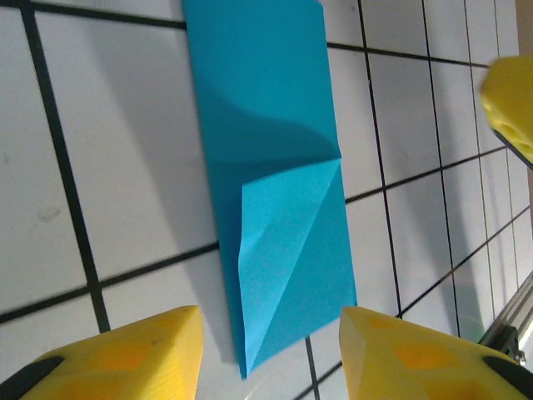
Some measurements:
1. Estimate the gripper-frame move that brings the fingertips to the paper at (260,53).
Left 0.2 inches / up 2.6 inches / forward 4.7 inches.
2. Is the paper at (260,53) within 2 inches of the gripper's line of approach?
No.
